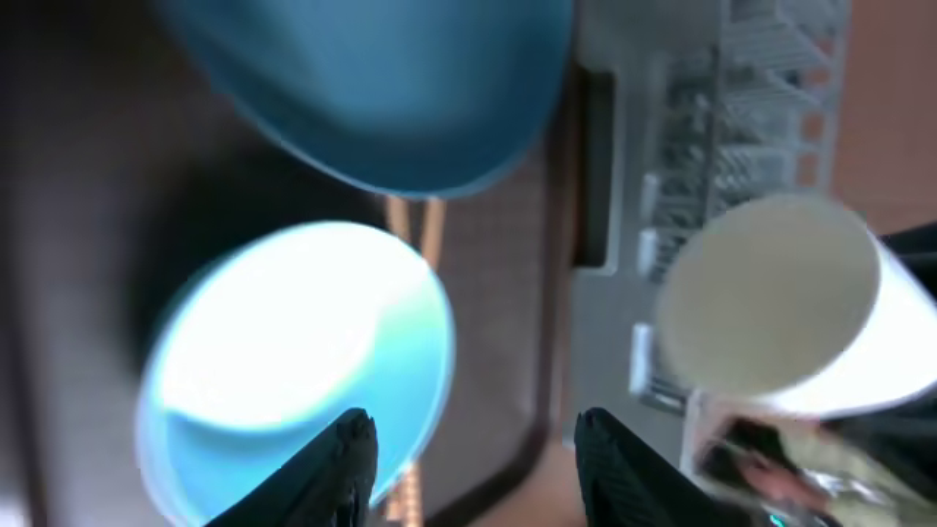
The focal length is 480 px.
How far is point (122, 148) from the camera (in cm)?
15.8
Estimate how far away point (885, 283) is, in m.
0.133
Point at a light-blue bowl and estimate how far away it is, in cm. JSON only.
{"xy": [330, 283], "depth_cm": 21.4}
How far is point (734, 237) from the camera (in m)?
0.173
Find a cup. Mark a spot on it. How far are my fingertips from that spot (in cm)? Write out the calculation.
Where the fingertips would meet: pixel (467, 432), depth ≈ 9.5 cm
Cup: pixel (798, 314), depth ≈ 14.9 cm
Forward = object depth - fingertip depth = 14.9 - 9.5 = 5.4 cm
Right of the fingertips ≈ 10.4 cm
Down from the fingertips ≈ -1.8 cm
Total distance = sqrt(forward^2 + right^2 + down^2) = sqrt(5.4^2 + 10.4^2 + (-1.8)^2) = 11.9 cm
